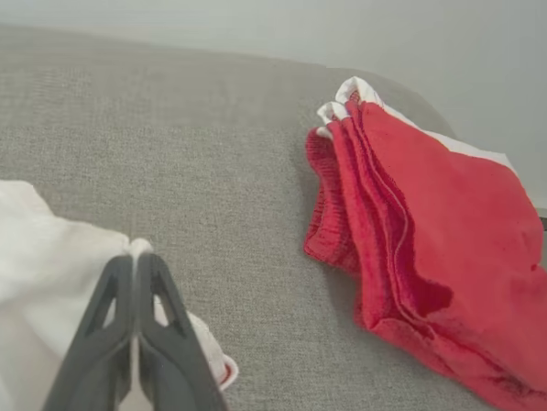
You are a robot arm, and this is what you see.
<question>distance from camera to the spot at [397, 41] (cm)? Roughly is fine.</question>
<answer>59 cm</answer>
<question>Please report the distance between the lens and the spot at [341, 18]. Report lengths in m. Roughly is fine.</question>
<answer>0.55 m</answer>
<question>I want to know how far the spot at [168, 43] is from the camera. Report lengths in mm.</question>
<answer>509 mm</answer>
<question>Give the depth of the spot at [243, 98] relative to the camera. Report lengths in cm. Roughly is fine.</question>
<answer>34 cm</answer>
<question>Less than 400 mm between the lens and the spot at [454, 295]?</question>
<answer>Yes</answer>
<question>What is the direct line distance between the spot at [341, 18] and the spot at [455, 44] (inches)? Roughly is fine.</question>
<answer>6 in</answer>
